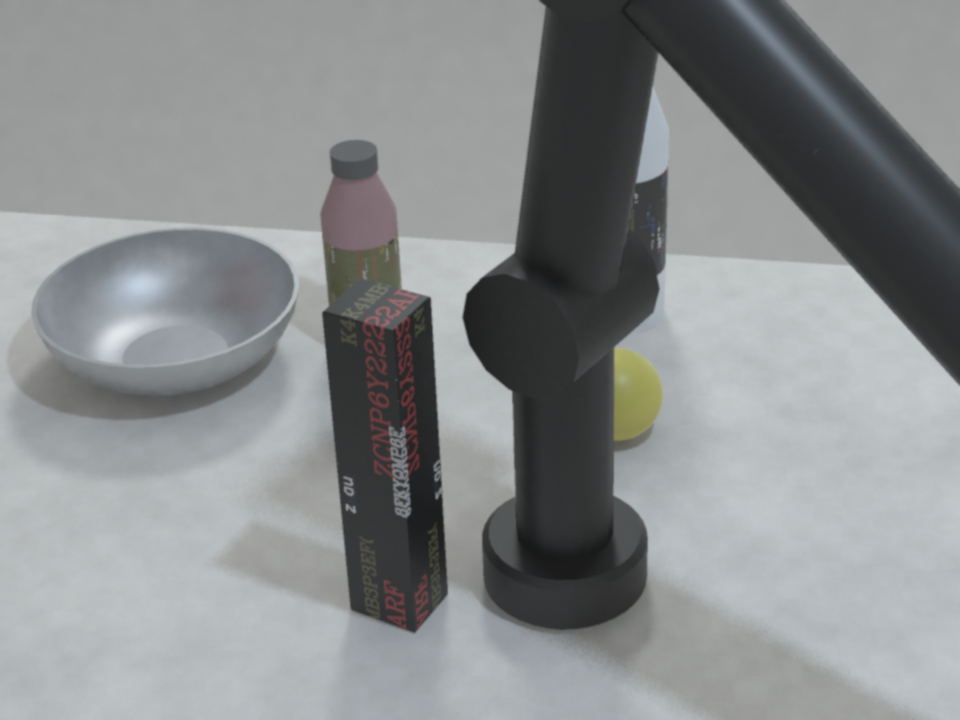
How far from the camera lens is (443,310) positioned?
4.207 ft

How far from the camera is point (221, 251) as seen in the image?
1.285m

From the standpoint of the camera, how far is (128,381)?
1155mm

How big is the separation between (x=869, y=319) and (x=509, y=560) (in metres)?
0.377

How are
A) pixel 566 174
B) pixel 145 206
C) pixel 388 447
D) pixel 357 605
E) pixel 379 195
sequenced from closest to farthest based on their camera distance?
1. pixel 566 174
2. pixel 388 447
3. pixel 357 605
4. pixel 379 195
5. pixel 145 206

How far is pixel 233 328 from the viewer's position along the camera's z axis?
1.262 meters

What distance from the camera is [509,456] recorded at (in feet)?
3.738

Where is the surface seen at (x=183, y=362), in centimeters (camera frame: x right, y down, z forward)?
(-18.3, 0.2, 114.6)

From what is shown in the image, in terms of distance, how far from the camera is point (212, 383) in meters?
1.177

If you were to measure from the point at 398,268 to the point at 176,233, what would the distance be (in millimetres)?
175

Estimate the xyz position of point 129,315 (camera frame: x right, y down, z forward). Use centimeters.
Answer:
(-24.0, -3.0, 127.3)

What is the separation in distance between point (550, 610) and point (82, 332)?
42.1cm

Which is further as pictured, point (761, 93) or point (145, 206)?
point (145, 206)

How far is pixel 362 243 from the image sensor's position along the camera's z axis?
1.181 metres

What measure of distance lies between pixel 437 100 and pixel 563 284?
6.808ft

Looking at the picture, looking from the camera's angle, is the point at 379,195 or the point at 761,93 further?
the point at 379,195

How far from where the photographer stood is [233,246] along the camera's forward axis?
4.202 ft
